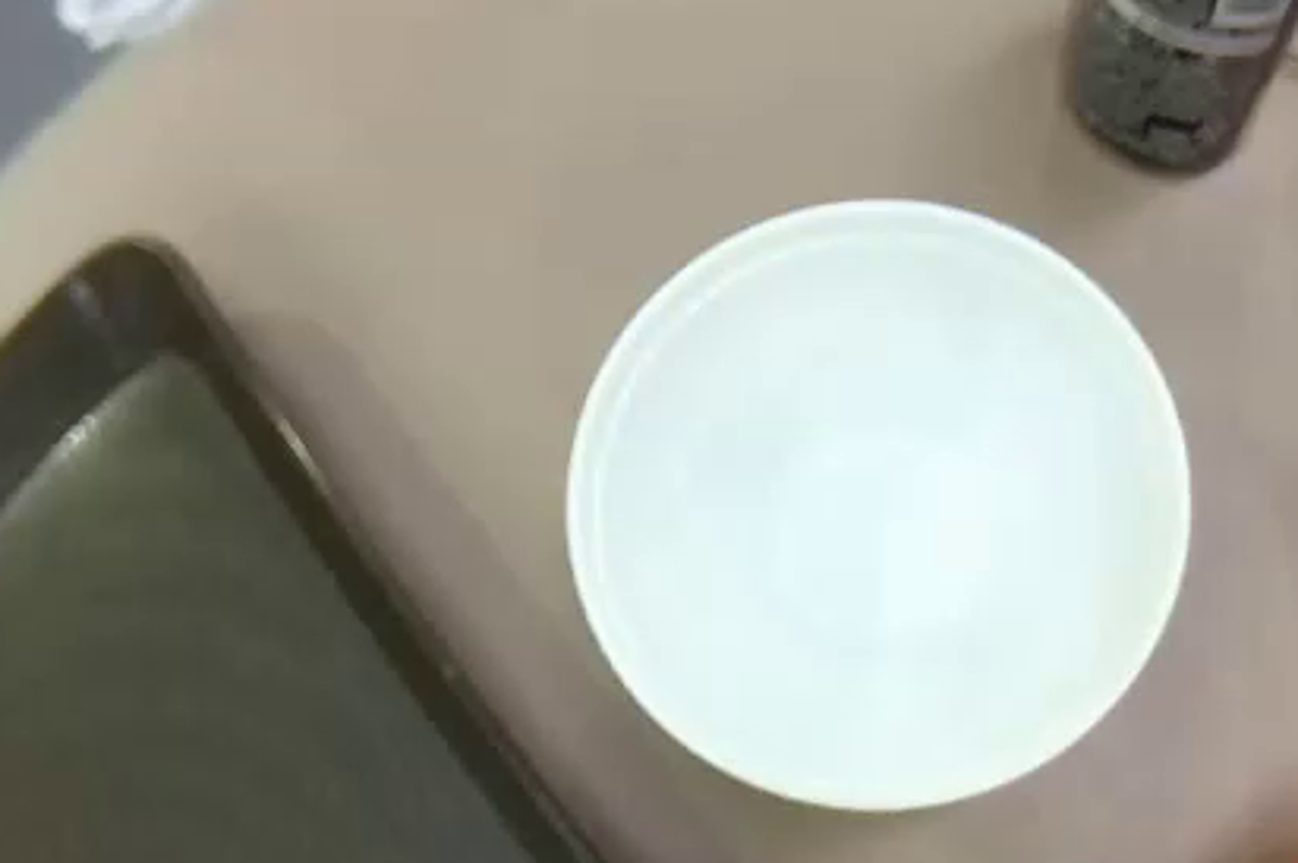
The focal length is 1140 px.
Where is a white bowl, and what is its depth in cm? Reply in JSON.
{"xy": [880, 502], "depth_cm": 23.8}
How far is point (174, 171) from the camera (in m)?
0.300
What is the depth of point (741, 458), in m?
0.229
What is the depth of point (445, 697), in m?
0.248
